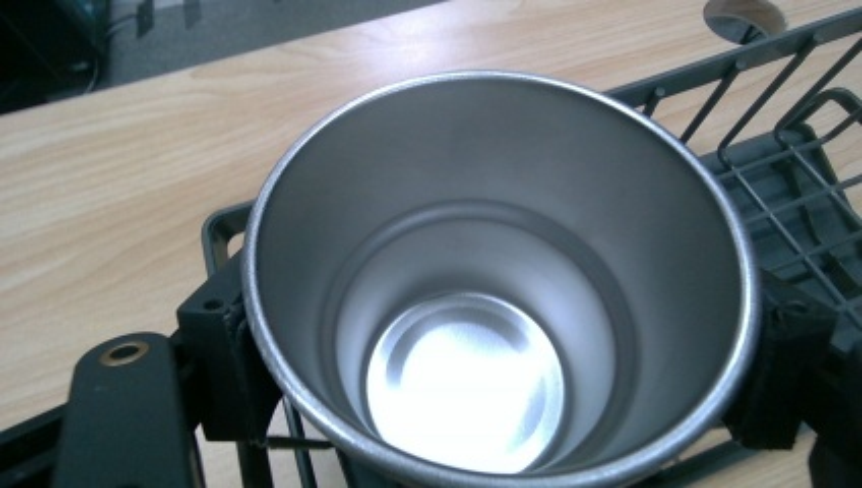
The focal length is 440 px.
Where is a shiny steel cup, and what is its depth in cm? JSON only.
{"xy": [499, 275], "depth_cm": 12.5}
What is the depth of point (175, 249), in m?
0.222
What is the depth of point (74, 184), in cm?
24.2
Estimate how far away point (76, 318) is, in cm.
20.8
